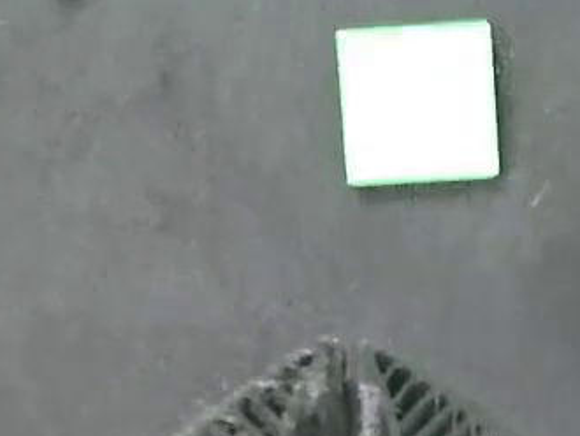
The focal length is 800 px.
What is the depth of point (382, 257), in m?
0.202
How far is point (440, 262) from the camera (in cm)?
20.3
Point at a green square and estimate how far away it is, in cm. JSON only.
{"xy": [419, 102], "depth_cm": 19.7}
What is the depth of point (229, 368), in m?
0.203
